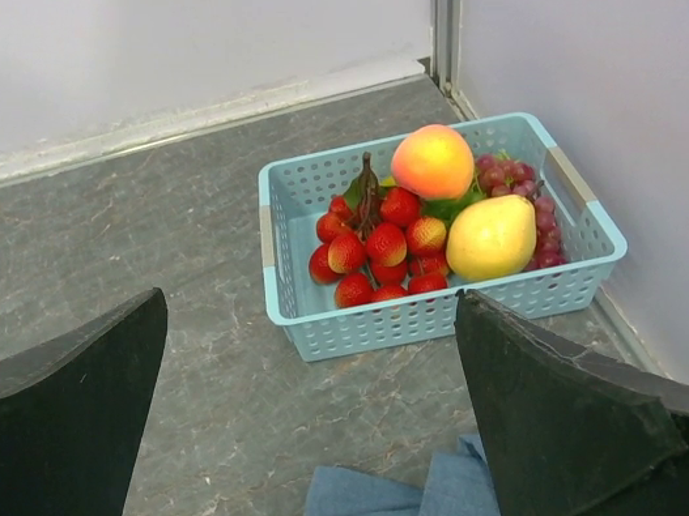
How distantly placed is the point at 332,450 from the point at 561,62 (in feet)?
1.377

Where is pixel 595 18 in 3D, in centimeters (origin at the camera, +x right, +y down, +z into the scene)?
(21.2, -20.2, 43.3)

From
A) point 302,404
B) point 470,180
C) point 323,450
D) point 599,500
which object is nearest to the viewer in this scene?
point 599,500

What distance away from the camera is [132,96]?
2.376 feet

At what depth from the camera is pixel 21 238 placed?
2.112 ft

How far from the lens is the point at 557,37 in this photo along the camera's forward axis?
1.617ft

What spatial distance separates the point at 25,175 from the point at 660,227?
2.638 feet

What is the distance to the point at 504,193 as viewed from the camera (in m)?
0.503

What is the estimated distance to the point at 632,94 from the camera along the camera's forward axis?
41.6 cm

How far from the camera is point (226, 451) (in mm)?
435

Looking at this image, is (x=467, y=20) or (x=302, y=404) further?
(x=467, y=20)

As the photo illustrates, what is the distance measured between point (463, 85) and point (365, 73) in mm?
147

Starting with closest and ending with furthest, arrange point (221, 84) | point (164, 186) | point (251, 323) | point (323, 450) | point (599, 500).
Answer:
point (599, 500) < point (323, 450) < point (251, 323) < point (164, 186) < point (221, 84)

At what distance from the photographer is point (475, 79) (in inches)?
27.93

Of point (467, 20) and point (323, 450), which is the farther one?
point (467, 20)

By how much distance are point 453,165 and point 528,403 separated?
389 mm

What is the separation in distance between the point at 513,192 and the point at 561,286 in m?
0.111

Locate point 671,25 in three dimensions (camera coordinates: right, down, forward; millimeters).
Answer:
(228, -163, 361)

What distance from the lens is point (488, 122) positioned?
1.778ft

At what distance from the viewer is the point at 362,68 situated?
773 millimetres

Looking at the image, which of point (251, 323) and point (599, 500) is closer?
point (599, 500)

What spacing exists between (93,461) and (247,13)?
2.284ft

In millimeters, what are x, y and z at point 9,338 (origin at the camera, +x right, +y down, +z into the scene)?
(-368, 90, 541)
